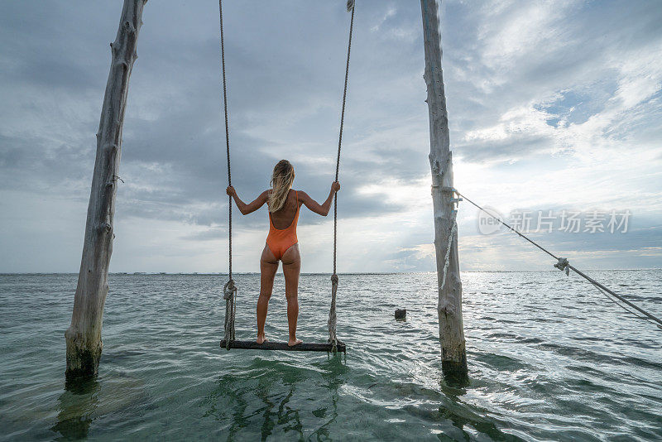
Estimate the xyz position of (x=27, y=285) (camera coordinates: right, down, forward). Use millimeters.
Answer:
(-39589, 8372, 40438)

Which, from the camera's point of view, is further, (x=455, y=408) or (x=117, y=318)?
(x=117, y=318)

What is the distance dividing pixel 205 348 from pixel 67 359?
3097mm

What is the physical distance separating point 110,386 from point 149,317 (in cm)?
870

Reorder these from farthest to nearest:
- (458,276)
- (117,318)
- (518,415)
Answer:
(117,318) > (458,276) > (518,415)

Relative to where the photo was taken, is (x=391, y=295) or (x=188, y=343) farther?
(x=391, y=295)

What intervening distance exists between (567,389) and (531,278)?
68.8 metres

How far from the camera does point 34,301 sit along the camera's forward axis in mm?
19141

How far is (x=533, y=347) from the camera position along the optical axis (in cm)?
762

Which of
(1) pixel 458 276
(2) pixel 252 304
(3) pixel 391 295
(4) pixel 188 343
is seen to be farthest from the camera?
(3) pixel 391 295

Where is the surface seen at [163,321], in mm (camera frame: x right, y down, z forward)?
(-6364, 3819, 11766)

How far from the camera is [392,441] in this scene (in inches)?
138

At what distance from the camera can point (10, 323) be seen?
11133 mm

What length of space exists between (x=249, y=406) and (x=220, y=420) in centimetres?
49

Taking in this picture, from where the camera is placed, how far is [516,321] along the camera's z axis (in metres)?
11.2

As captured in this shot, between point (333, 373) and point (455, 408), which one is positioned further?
point (333, 373)

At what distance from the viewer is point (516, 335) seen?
8898mm

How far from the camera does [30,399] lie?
462 centimetres

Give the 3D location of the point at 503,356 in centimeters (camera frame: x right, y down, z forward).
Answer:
(378, 296, 679)

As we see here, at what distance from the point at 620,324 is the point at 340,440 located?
12.1m

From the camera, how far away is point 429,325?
34.8ft

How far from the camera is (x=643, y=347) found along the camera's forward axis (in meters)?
7.61

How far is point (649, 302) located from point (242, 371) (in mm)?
20686
